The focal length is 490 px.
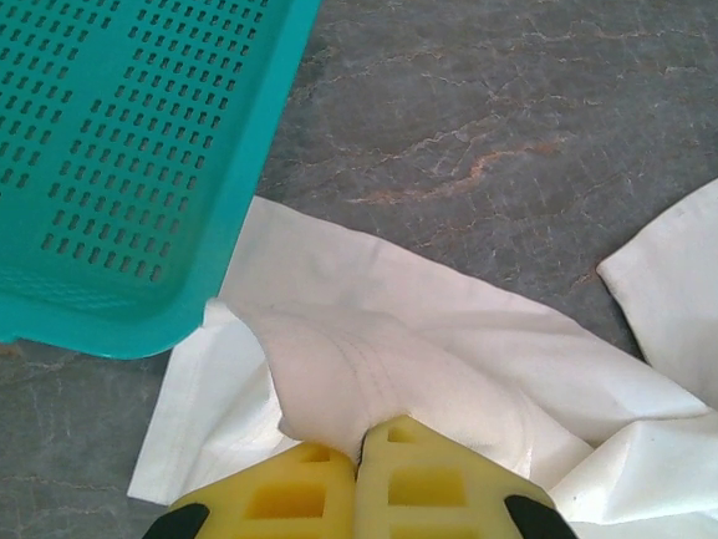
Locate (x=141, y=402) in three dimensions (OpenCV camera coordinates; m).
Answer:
(-0.120, 0.073, 0.267)

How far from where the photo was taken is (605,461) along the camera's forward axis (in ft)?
0.872

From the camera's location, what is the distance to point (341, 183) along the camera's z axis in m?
0.326

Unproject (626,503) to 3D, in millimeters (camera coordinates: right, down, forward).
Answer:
(144, 126, 266)

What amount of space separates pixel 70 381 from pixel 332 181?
194 millimetres

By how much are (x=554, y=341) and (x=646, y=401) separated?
5.9cm

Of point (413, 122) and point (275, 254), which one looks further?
point (413, 122)

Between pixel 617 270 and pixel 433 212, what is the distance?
142mm

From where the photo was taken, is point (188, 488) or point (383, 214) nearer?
point (188, 488)

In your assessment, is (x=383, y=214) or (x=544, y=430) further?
(x=383, y=214)

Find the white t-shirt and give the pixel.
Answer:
[371,360]

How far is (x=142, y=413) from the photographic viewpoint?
0.265 meters

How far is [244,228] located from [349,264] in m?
0.069

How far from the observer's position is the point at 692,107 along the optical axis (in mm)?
413

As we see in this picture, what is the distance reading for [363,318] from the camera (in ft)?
0.960

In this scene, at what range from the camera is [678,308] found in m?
0.351

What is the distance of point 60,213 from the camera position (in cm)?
28.2

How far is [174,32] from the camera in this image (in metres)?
0.326
